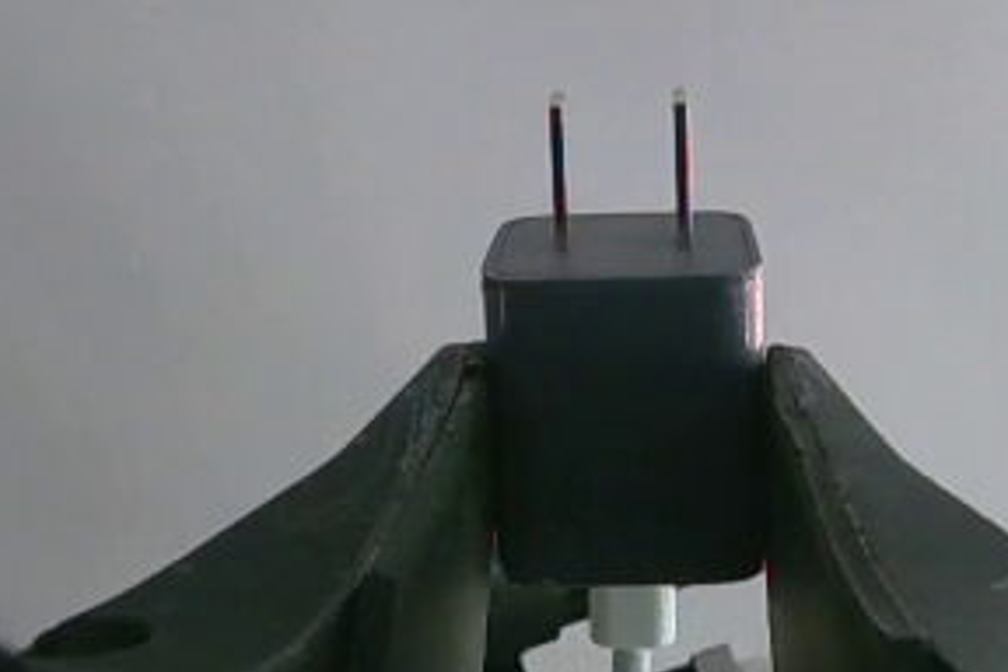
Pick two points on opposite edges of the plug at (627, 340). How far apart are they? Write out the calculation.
True size: about 2.7 cm
Endpoints: (489, 346), (762, 335)
Size in the image = sqrt((762 - 489)^2 + (346 - 335)^2) = 273 px
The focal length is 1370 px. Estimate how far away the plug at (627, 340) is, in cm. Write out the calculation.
Depth = focal length * true size / size in the image = 1370 * 2.7 / 273 = 13.5 cm
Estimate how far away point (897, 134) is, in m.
0.78
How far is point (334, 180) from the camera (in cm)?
74.7
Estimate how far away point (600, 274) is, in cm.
13.3
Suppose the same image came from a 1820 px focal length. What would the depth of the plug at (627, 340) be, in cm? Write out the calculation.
Depth = focal length * true size / size in the image = 1820 * 2.7 / 273 = 18.0 cm
